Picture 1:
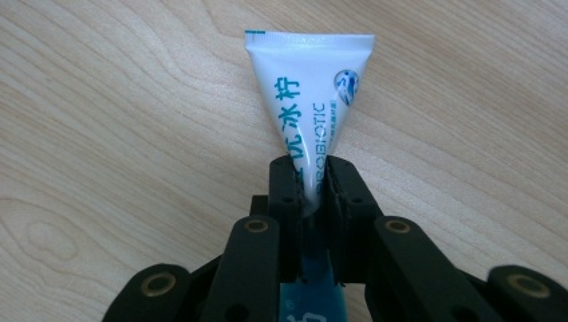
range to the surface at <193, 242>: 5 inches
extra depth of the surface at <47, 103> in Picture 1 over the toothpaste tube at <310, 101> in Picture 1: 2 inches
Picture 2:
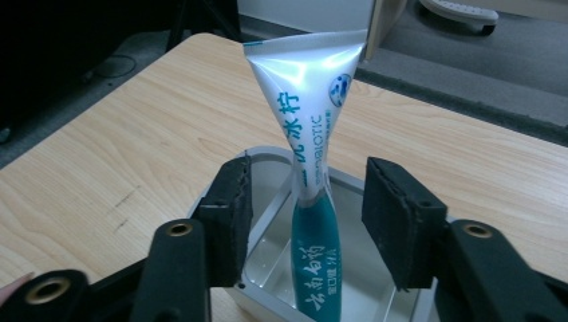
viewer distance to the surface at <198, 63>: 17 inches
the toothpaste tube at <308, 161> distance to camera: 4 inches
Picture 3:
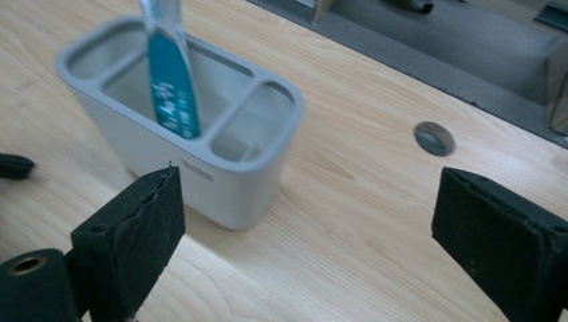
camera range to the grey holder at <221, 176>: 6 inches
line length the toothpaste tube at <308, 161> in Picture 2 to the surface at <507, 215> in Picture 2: 10 inches
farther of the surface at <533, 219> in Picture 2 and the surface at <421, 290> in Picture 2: The surface at <533, 219> in Picture 2
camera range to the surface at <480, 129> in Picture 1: 5 inches
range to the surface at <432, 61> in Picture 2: 54 inches
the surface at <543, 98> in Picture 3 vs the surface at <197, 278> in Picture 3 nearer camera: The surface at <197, 278> in Picture 3
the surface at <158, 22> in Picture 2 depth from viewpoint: 58 inches
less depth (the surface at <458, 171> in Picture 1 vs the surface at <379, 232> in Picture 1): The surface at <379, 232> in Picture 1
